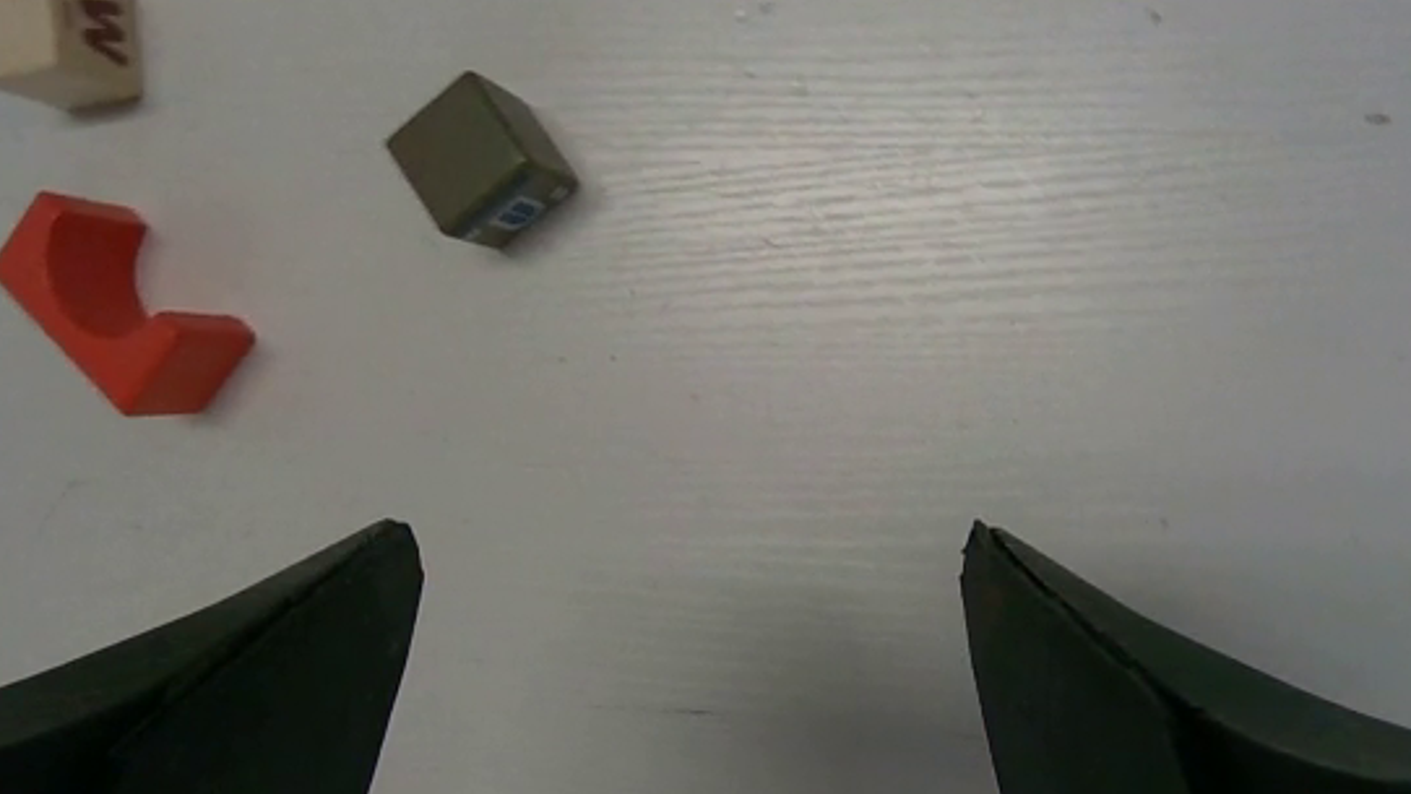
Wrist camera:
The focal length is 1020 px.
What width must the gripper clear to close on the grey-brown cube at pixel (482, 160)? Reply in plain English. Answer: Measured across, the grey-brown cube at pixel (482, 160) comes to 3.6 cm.
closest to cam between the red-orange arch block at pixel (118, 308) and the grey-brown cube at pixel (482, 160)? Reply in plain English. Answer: The red-orange arch block at pixel (118, 308) and the grey-brown cube at pixel (482, 160) differ in depth, and the closer of them is the grey-brown cube.
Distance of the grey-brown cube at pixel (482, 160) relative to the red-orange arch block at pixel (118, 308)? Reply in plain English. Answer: The 3D distance between the red-orange arch block at pixel (118, 308) and the grey-brown cube at pixel (482, 160) comes to 13.1 cm.
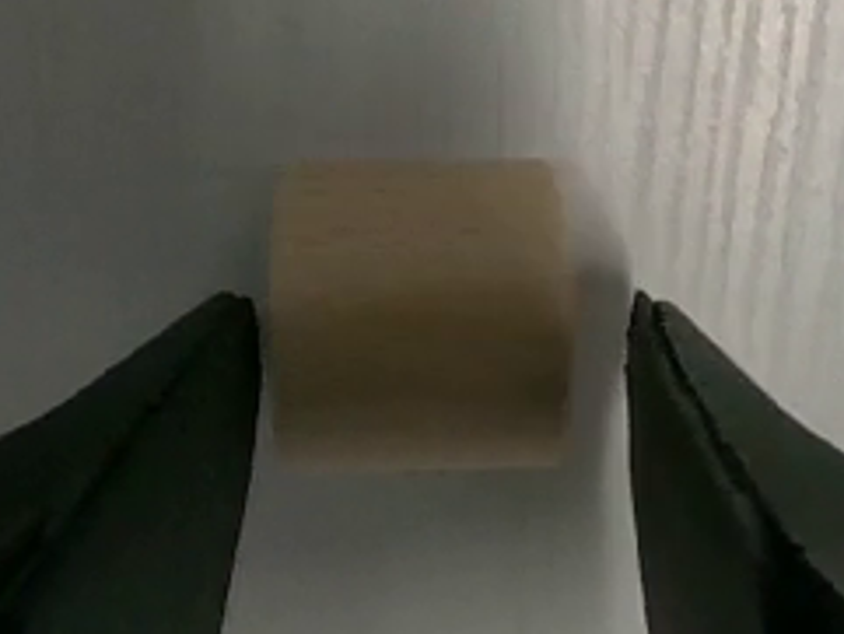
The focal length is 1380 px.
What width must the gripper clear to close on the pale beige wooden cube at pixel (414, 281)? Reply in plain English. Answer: Measured across, the pale beige wooden cube at pixel (414, 281) comes to 2.9 cm.
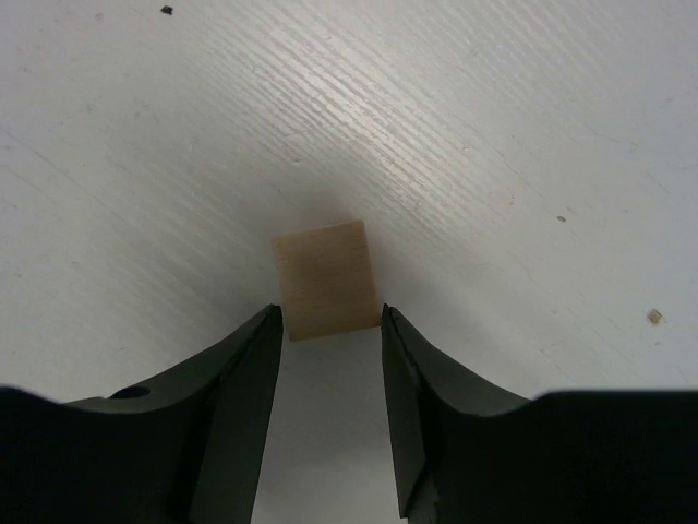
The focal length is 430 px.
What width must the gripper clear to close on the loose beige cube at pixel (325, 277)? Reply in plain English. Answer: Measured across, the loose beige cube at pixel (325, 277) comes to 3.2 cm.
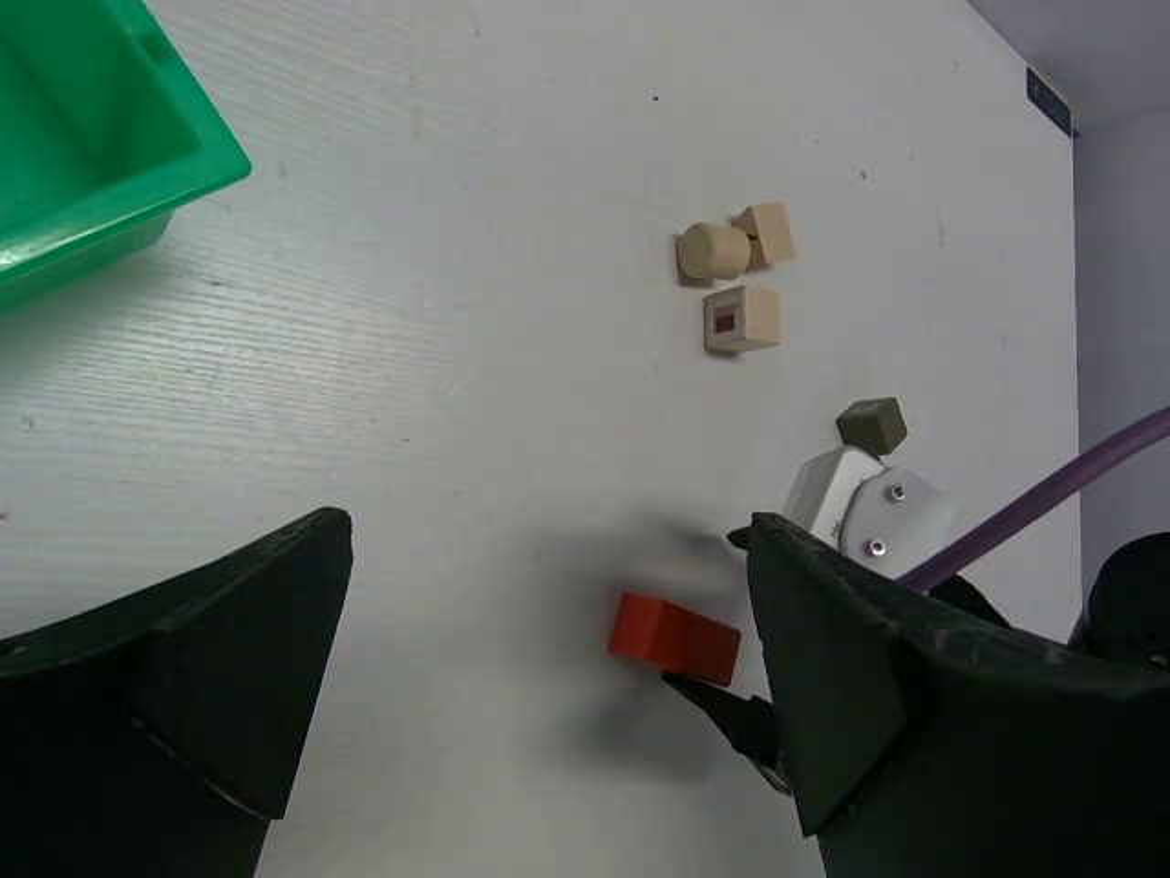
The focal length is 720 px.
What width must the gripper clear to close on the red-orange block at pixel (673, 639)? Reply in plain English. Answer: Measured across, the red-orange block at pixel (673, 639) comes to 3.0 cm.
